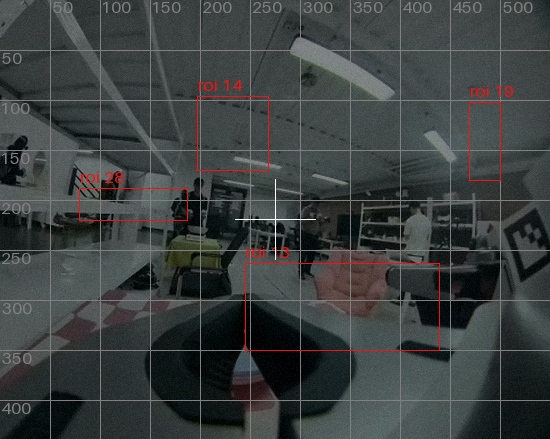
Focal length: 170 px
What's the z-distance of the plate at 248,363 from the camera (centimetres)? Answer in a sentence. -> The distance between the lens and the plate at 248,363 is 26 cm.
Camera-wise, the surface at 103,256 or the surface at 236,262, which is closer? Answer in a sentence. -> Of the surface at 103,256 and the surface at 236,262, the lower depth value goes to the surface at 103,256.
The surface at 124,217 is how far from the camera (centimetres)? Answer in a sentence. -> From the viewpoint of this photo, the surface at 124,217 is 151 cm away.
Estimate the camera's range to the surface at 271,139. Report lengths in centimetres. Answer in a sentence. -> The surface at 271,139 is at a depth of 362 cm.
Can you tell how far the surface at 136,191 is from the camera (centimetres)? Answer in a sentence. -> The estimated depth of the surface at 136,191 from the camera is 157 cm.
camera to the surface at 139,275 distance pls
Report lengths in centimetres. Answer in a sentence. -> From the viewpoint of this photo, the surface at 139,275 is 139 cm away.
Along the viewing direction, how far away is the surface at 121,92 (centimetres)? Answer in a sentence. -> The range from the camera to the surface at 121,92 is 76 cm.
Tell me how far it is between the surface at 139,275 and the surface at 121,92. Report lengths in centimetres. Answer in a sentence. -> From the surface at 139,275 to the surface at 121,92 it is 168 cm.
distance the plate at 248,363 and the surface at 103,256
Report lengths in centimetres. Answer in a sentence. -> The actual distance between the plate at 248,363 and the surface at 103,256 is close to 128 cm.
